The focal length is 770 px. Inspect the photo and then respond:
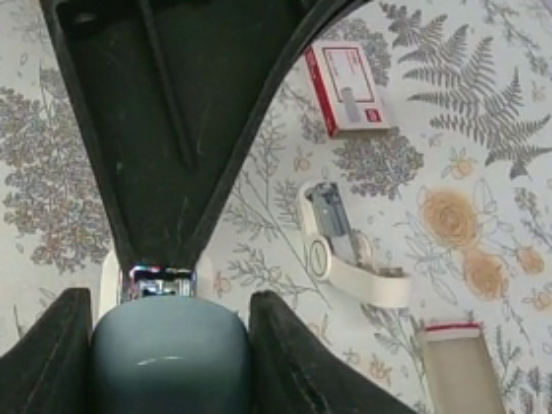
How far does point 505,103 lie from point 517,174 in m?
0.057

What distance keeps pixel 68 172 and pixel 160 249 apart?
10.01 inches

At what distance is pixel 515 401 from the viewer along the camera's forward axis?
46.3cm

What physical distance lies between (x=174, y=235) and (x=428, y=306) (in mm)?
305

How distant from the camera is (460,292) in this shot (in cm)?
48.4

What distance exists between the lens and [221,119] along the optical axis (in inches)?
7.75

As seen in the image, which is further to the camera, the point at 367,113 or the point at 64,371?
the point at 367,113

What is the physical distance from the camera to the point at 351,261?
17.40 inches

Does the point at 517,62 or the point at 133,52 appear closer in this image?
the point at 133,52

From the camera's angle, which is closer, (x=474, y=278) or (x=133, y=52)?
(x=133, y=52)

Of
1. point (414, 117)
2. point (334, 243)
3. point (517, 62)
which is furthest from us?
point (517, 62)

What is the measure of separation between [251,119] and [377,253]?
0.293m

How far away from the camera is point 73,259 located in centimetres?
40.9

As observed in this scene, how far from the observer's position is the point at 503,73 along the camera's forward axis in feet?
1.904

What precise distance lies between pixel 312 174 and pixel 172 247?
297mm

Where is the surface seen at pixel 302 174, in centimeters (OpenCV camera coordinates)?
(1.5, -2.0, 48.4)

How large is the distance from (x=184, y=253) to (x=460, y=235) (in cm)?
33.7

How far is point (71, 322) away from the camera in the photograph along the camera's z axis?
4.73 inches

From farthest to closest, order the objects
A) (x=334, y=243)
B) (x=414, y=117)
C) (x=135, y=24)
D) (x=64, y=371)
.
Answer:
(x=414, y=117) → (x=334, y=243) → (x=135, y=24) → (x=64, y=371)

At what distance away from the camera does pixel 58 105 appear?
0.447 metres

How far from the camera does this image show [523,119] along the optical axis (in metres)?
0.567

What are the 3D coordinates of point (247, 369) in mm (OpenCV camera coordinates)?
(-5, 27, 128)

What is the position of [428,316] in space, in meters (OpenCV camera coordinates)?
(0.089, 0.065, 0.469)
